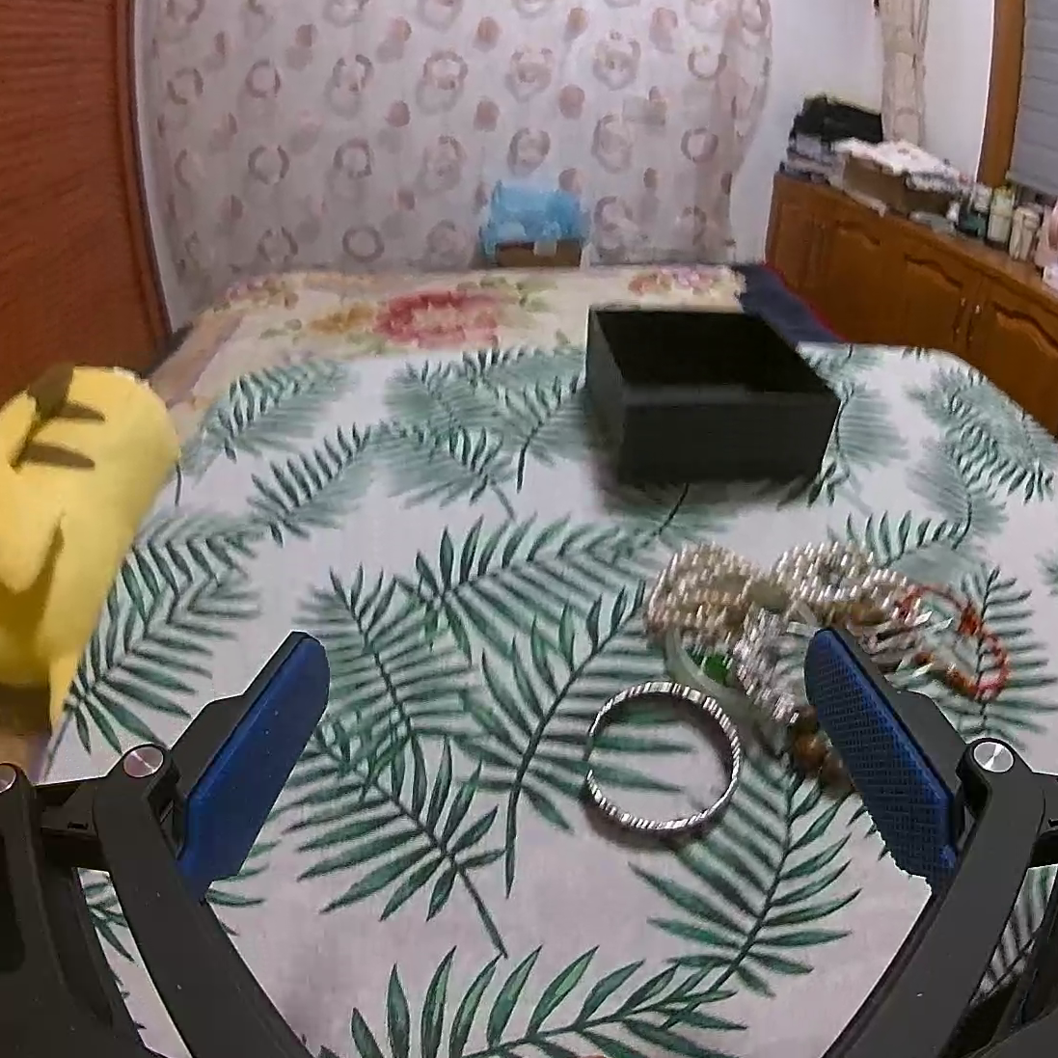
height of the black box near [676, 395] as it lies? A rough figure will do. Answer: about 57 millimetres
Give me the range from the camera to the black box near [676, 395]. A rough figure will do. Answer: about 416 millimetres
